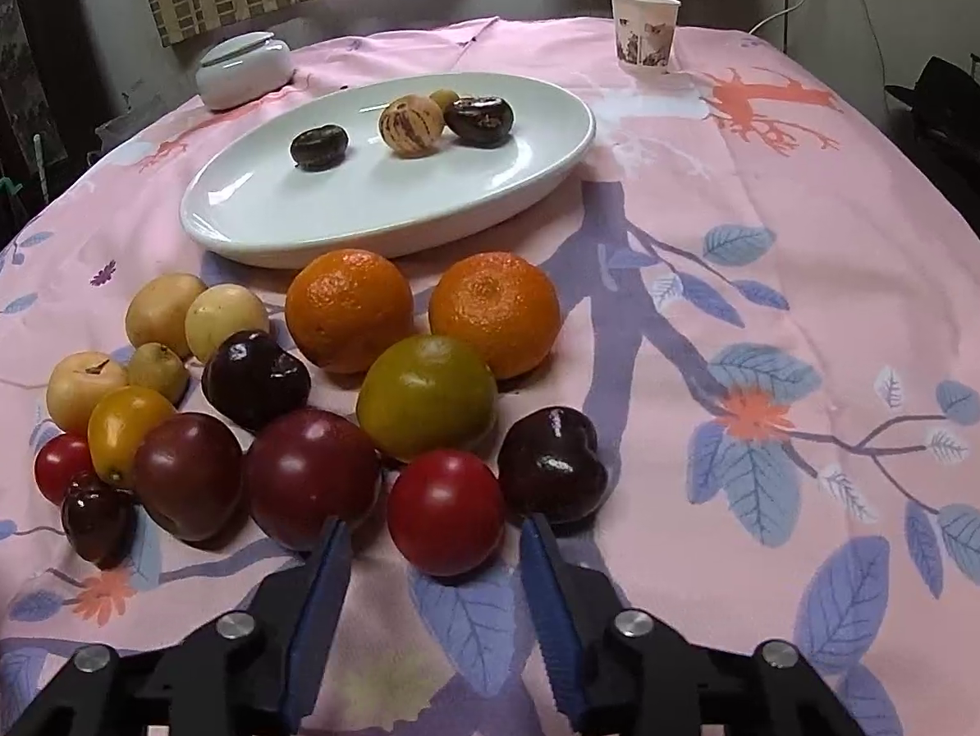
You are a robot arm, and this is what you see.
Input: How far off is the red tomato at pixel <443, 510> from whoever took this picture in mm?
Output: 120
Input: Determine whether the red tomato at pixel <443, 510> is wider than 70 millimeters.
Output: No
